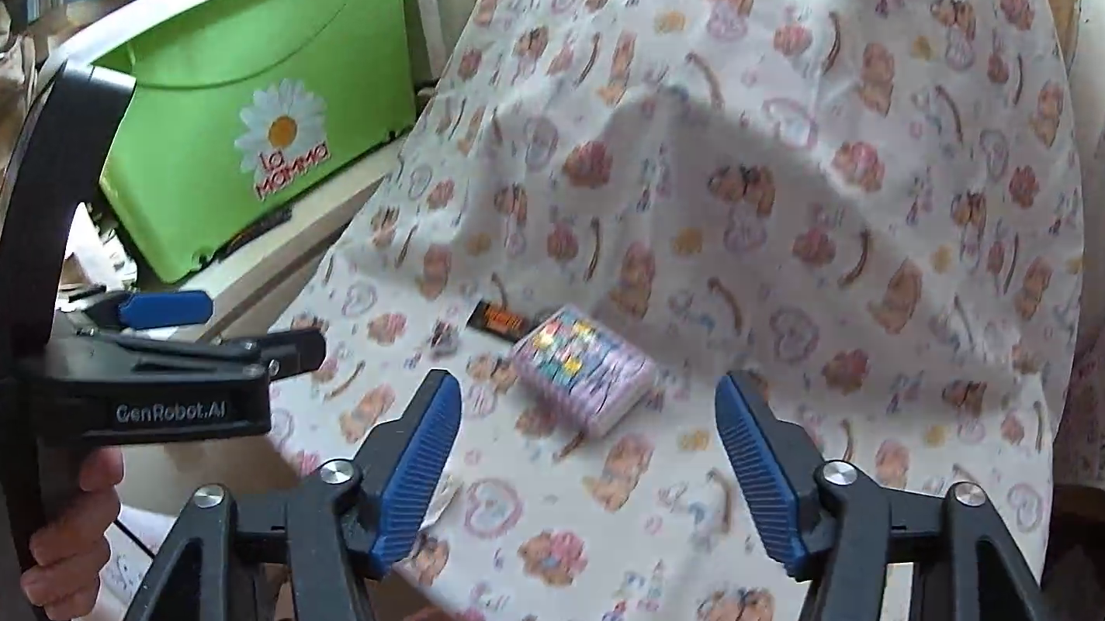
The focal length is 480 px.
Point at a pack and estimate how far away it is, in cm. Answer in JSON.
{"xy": [587, 379], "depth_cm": 25.9}
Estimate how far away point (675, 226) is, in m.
0.267
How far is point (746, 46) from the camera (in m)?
0.246
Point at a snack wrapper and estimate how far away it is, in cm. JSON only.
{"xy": [499, 322], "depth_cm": 33.0}
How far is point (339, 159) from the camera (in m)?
0.494
